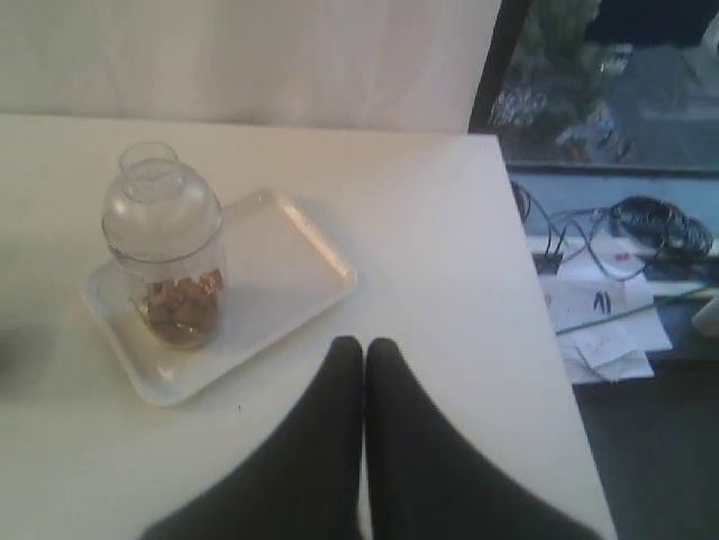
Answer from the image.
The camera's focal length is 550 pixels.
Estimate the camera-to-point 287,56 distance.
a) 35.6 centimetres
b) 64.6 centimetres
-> b
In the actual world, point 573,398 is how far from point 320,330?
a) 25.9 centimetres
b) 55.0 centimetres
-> a
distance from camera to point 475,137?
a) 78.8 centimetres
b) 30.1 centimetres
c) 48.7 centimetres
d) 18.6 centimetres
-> a
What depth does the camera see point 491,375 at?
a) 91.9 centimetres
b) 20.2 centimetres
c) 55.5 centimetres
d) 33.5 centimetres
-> c
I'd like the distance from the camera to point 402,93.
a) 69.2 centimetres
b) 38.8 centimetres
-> a
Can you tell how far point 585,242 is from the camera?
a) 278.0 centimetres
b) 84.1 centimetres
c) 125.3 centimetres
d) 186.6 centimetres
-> d
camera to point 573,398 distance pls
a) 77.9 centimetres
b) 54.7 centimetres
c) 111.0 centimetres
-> b
